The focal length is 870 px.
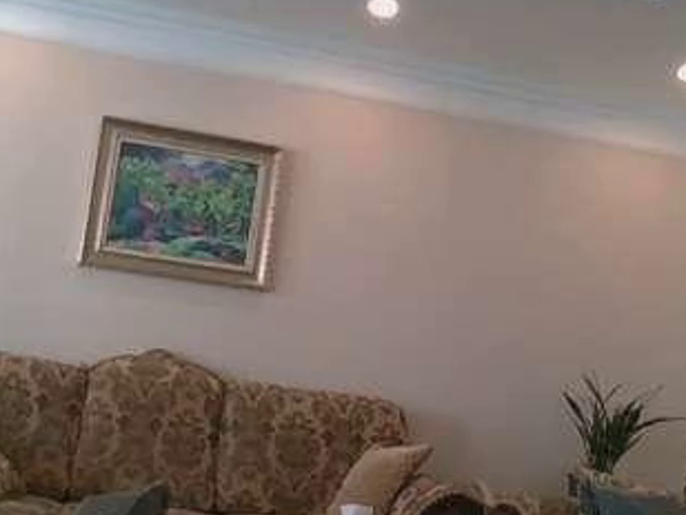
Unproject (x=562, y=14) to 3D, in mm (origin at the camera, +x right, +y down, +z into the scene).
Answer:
(848, -936, 3403)

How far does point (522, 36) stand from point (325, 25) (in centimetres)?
82.6

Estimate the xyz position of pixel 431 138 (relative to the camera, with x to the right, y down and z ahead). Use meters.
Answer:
(0.400, -0.532, 3.970)

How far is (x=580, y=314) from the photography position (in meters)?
4.012

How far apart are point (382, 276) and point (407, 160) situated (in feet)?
1.770

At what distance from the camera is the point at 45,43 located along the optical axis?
3.625 m

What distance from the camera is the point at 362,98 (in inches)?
154.41

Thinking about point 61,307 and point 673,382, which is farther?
point 673,382

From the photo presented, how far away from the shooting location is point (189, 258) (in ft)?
11.907

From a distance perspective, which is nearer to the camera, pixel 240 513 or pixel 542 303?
pixel 240 513

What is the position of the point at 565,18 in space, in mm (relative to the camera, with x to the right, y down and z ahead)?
(866, -929, 3443)

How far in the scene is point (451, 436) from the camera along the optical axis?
3770 millimetres

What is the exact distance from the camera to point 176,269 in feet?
11.826

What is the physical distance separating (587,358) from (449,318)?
0.690 m

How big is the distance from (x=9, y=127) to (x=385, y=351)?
1815mm

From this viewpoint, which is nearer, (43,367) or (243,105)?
(43,367)

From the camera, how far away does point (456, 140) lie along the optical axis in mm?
4000

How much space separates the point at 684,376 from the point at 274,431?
6.719 ft

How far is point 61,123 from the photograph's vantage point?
3.590 metres

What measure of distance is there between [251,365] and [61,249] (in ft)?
2.983

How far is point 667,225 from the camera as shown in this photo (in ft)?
13.780
